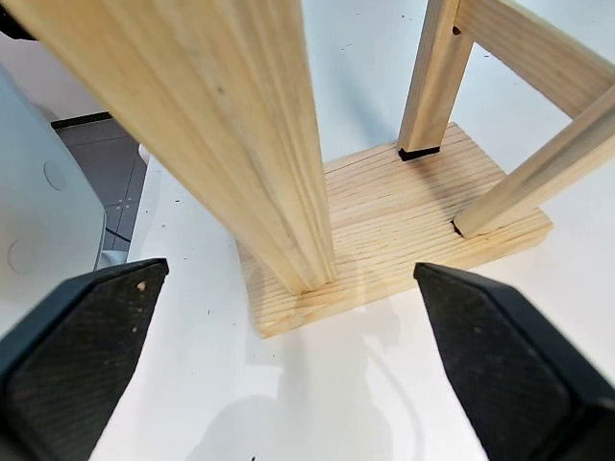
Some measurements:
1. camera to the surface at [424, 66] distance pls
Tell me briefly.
The depth is 19.5 cm.
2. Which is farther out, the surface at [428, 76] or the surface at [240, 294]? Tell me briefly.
Farther: the surface at [240, 294]
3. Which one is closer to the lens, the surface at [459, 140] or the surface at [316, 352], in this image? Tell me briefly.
The surface at [316, 352] is in front.
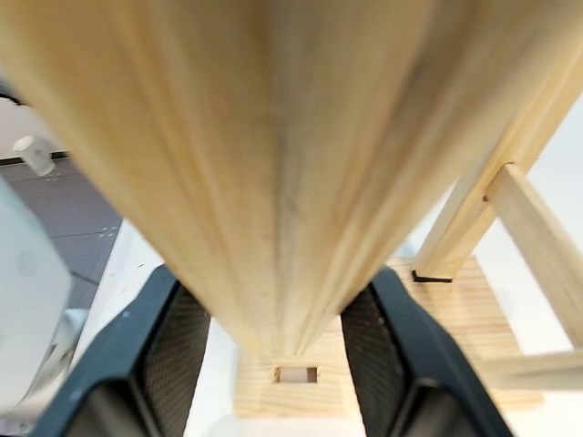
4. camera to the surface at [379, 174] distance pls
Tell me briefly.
The depth is 4.4 cm.
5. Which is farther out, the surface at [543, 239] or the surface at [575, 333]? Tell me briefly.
Farther: the surface at [543, 239]
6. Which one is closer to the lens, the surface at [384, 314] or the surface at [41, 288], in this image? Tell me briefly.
The surface at [384, 314] is in front.
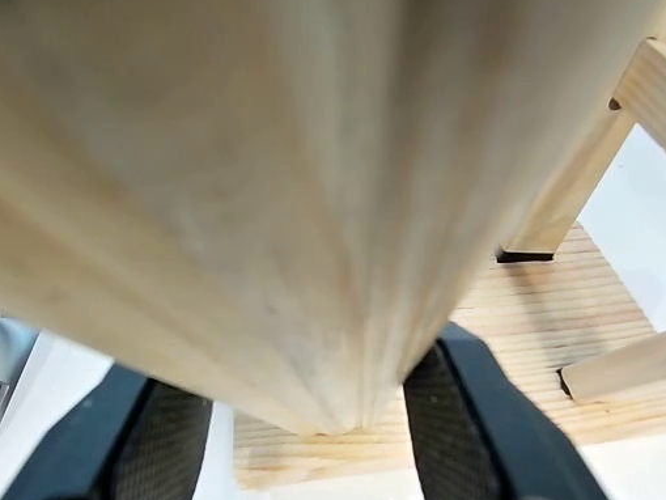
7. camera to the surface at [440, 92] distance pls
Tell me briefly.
The depth is 5.4 cm.
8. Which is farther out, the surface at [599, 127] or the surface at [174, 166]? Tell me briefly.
Farther: the surface at [599, 127]
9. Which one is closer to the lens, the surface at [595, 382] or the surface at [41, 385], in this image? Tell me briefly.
The surface at [595, 382] is in front.
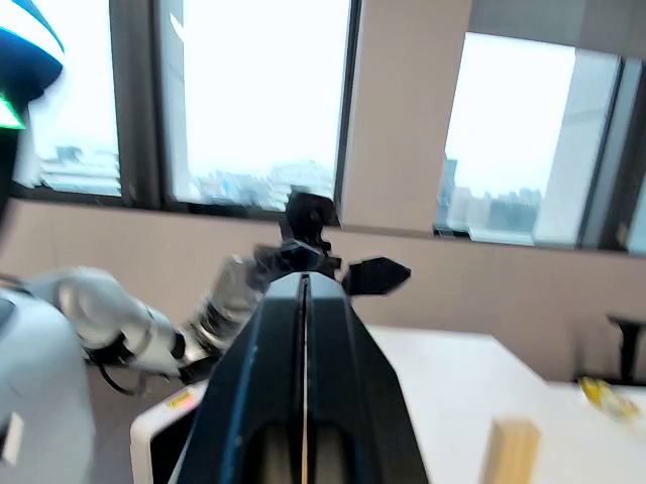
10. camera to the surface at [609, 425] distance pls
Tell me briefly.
The depth is 57.3 cm.
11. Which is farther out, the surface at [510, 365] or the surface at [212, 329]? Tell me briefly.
Farther: the surface at [510, 365]
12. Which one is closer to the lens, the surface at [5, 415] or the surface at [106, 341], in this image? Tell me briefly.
The surface at [5, 415] is in front.
